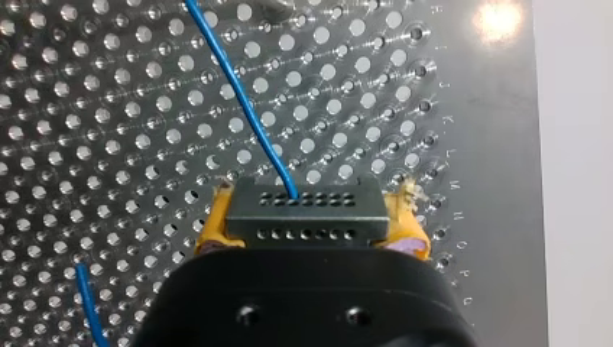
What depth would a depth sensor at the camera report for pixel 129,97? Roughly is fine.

26cm

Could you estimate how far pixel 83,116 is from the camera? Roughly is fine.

27cm

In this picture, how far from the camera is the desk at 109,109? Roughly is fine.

26cm

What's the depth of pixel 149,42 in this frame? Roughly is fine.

25cm

